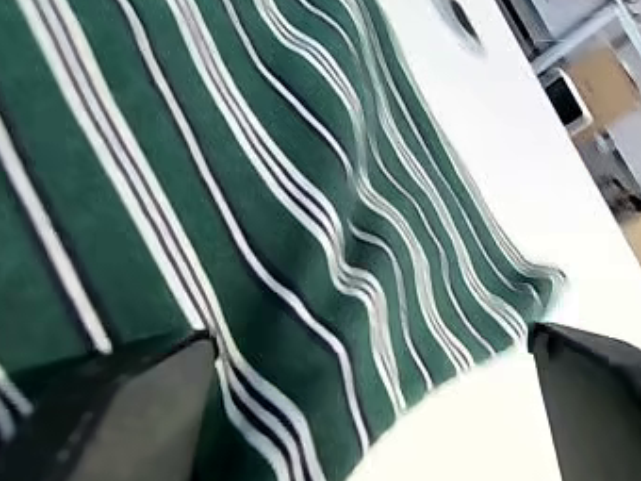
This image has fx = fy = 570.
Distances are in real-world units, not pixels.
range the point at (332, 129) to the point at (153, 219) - 6.9 cm
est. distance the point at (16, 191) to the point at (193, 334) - 3.5 cm
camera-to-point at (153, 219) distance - 11.2 cm
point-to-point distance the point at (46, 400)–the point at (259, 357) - 4.4 cm
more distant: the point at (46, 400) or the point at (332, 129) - The point at (332, 129)
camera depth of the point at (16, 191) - 9.7 cm
